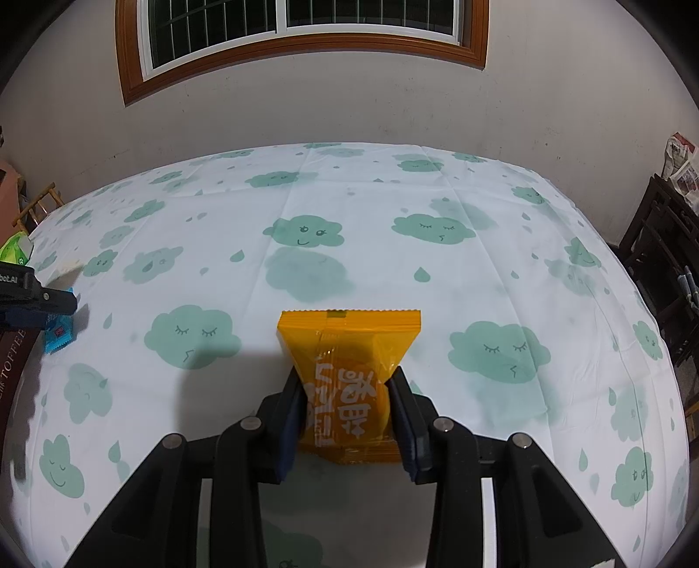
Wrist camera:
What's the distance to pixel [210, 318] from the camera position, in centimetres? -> 15.4cm
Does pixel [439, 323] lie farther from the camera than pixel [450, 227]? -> no
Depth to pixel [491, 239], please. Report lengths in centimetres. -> 20.6cm
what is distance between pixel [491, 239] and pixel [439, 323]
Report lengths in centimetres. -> 11.4cm
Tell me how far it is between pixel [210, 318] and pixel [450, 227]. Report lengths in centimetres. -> 20.2cm
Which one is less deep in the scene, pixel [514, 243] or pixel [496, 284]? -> pixel [496, 284]
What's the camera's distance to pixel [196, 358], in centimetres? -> 13.5cm
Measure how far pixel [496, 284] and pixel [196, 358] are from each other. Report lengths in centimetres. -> 20.3cm
